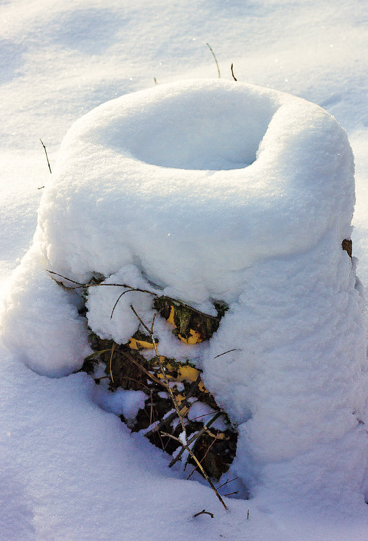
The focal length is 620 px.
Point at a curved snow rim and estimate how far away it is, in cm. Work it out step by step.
Location: (199, 198)
Opposite edges: (39, 212), (350, 161)
Apparent size = √((350 - 39)² + (212 - 161)²) = 315 px
Actual size ≈ 47.5 cm
Distance = focal length · actual size / apparent size = 620 · 47.5 / 315 = 93.5 cm
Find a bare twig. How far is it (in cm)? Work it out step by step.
Location: (163, 371)
Opposite edges: (132, 304), (186, 441)
Apparent size = √((186 - 132)² + (441 - 304)²) = 147 px
Actual size ≈ 20.9 cm
Distance = focal length · actual size / apparent size = 620 · 20.9 / 147 = 88.1 cm
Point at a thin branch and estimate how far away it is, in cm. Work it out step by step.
Location: (198, 465)
Opposite edges: (166, 432), (226, 508)
Apparent size = √((226 - 166)² + (508 - 432)²) = 97 px
Actual size ≈ 13.1 cm
Distance = focal length · actual size / apparent size = 620 · 13.1 / 97 = 83.7 cm
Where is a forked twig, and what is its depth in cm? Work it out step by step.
Location: (203, 456)
Opposite edges: (188, 479), (218, 434)
Apparent size = √((218 - 188)² + (479 - 434)²) = 54 px
Actual size ≈ 8.2 cm
Distance = focal length · actual size / apparent size = 620 · 8.2 / 54 = 94.1 cm
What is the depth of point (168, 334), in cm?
95.2
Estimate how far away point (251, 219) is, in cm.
87.6
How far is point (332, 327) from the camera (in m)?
0.904
